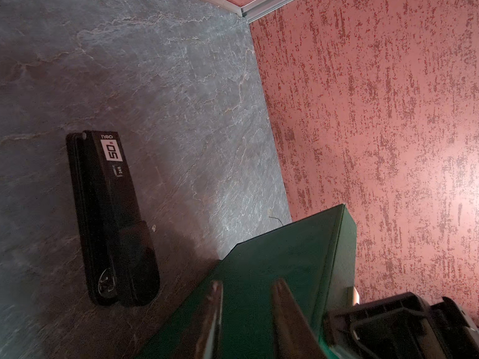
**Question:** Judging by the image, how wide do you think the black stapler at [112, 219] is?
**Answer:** Width-wise, the black stapler at [112, 219] comes in at 5.7cm.

